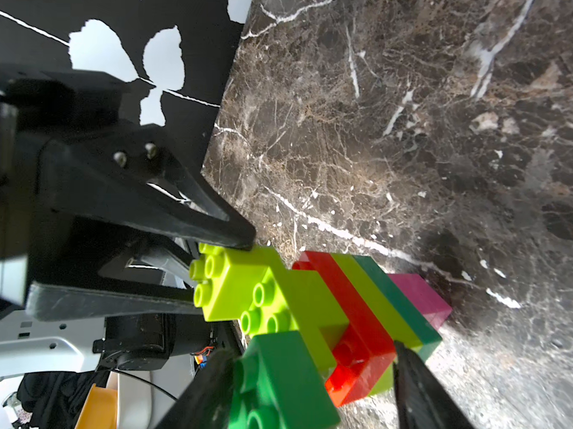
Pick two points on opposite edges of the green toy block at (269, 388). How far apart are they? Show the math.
True size ~ 2.9 cm
Edge pixels: (234, 388), (324, 388)
Size in the image = 324 - 234 = 90 px
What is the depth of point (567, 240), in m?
0.147
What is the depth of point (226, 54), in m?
0.578
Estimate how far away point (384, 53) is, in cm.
26.0
